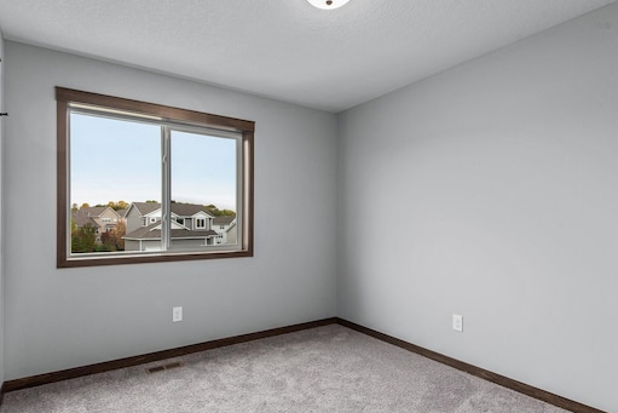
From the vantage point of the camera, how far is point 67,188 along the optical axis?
2832mm

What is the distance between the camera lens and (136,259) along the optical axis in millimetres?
3085

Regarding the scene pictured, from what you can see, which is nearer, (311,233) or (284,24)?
(284,24)

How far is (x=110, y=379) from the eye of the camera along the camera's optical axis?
8.94 ft

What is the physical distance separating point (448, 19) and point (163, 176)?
2476 mm

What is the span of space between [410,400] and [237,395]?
1.15 m

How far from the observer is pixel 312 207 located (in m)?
4.26

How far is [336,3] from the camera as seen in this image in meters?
2.11

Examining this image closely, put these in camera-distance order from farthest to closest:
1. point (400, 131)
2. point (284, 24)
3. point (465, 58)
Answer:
point (400, 131) → point (465, 58) → point (284, 24)

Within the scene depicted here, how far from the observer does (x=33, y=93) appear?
8.83ft

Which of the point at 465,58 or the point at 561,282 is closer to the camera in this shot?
the point at 561,282

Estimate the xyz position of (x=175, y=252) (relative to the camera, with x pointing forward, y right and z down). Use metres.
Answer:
(3.37, -1.19, 0.41)

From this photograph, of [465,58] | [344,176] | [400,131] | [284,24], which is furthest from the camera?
[344,176]

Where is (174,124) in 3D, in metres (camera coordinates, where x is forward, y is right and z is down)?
(3.44, -1.21, -0.73)

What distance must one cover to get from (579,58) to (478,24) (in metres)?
0.64

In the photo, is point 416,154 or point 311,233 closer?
point 416,154

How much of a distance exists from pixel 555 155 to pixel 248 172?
8.19 ft

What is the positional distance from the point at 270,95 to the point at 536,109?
90.1 inches

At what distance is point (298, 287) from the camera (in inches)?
162

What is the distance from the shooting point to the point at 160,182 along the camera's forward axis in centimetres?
336

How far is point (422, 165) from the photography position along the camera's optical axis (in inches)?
137

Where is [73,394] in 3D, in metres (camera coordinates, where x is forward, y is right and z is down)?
(2.48, -1.60, 1.27)

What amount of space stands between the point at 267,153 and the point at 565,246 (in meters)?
2.61
